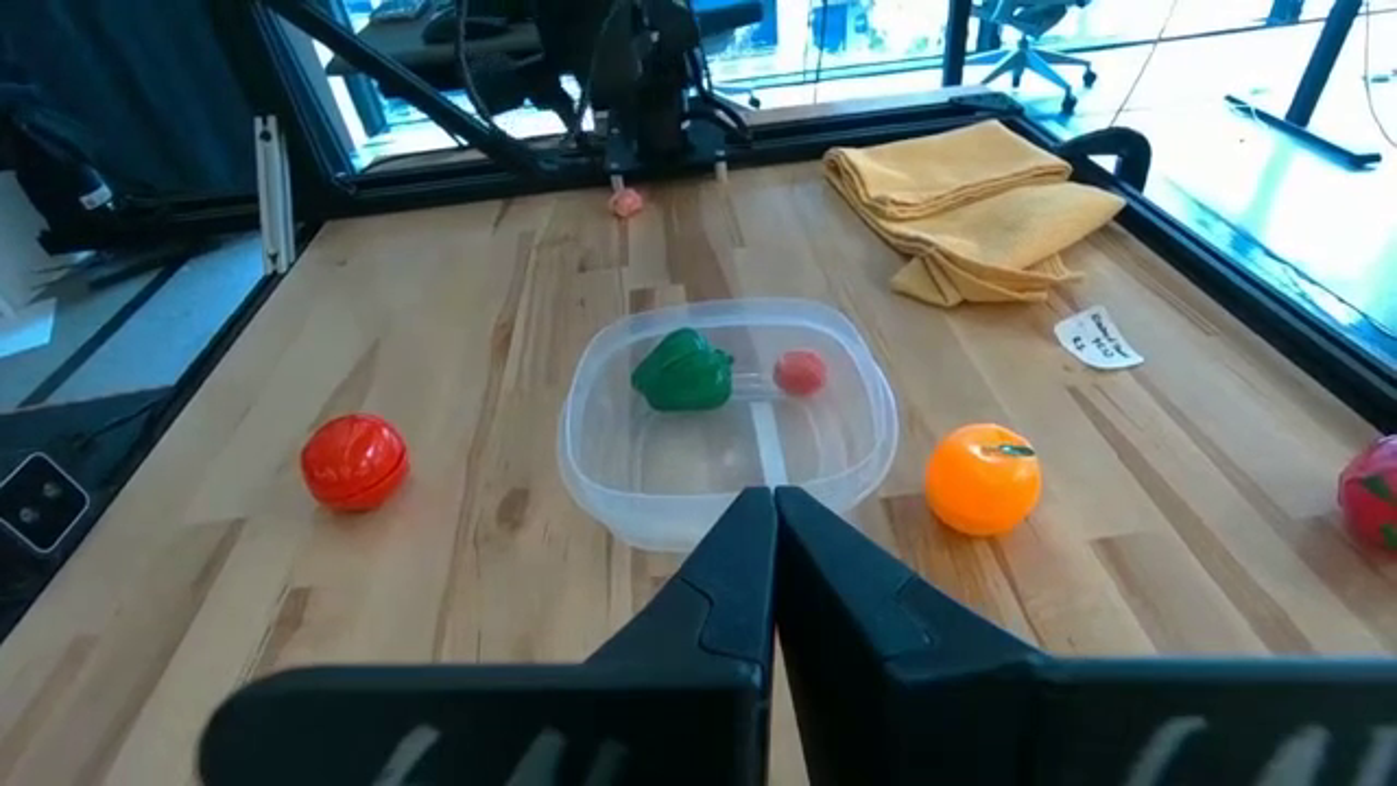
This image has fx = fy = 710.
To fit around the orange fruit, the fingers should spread five centimetres.
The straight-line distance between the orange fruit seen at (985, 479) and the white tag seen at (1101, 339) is twenty-one centimetres.
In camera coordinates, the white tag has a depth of forty-six centimetres.
